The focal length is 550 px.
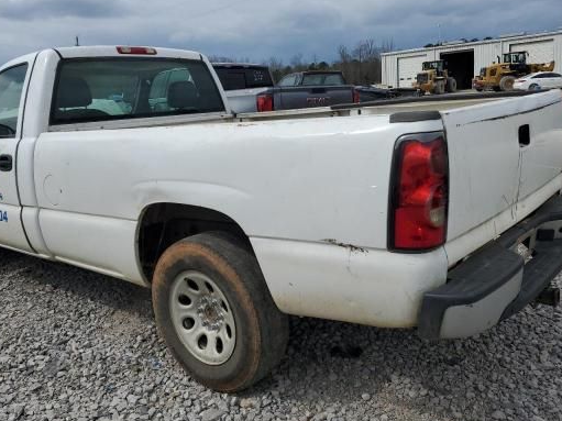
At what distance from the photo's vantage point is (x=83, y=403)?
291 centimetres

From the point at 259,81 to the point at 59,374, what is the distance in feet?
32.7

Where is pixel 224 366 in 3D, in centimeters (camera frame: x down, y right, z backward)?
(81, -29, -285)

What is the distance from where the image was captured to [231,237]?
282cm

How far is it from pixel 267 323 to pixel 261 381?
0.56 m

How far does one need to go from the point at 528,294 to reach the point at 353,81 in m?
74.6

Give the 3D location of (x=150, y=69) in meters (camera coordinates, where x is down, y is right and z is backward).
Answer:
(-1.13, -1.05, -4.38)

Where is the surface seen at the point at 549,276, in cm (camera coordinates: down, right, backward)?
(32, 132, -279)

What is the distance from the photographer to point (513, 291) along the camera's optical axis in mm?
2402

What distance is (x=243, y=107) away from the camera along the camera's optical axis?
32.8 ft

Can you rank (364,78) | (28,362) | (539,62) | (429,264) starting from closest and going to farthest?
(429,264), (28,362), (539,62), (364,78)

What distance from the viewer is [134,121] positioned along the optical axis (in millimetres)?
4137

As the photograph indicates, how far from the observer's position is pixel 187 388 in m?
3.04

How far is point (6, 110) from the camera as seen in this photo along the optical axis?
4122 millimetres

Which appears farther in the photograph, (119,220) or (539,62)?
(539,62)

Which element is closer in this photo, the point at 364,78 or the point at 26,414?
the point at 26,414

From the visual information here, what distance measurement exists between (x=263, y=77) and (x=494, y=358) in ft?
33.7

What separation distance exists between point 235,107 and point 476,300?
8.53 m

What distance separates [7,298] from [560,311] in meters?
4.16

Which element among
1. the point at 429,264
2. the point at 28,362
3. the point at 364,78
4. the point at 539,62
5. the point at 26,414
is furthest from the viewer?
the point at 364,78

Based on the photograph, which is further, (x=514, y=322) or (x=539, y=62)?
(x=539, y=62)

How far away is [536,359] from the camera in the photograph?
320 cm

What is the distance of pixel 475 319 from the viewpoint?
2.21 metres
